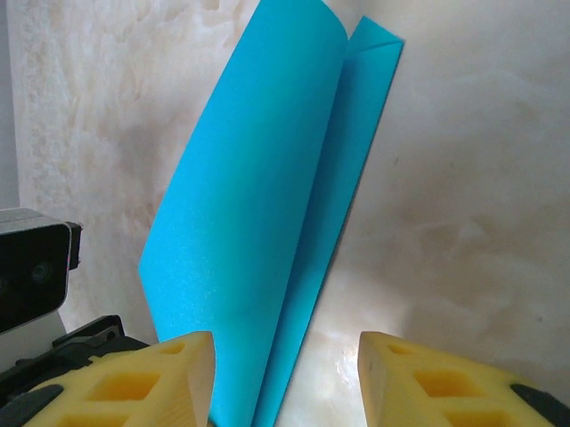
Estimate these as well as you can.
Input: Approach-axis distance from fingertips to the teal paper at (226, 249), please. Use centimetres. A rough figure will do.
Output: The teal paper at (226, 249) is 2 centimetres ahead.
